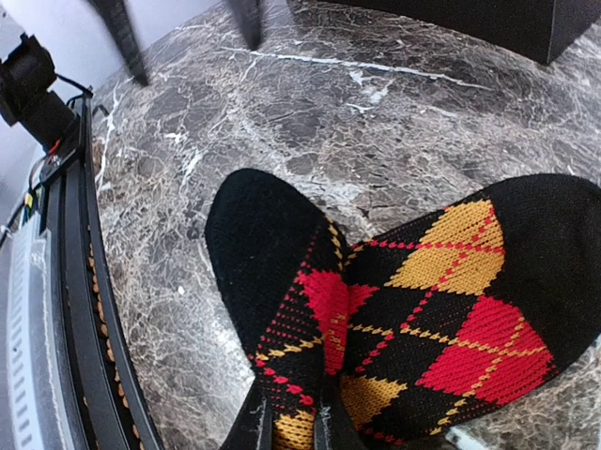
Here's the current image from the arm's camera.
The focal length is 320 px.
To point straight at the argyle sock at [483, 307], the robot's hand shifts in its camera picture up.
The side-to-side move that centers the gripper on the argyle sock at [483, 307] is 6.3 cm to the right.
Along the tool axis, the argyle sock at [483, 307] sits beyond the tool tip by 0.9 cm.
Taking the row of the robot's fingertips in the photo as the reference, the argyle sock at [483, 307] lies above it.
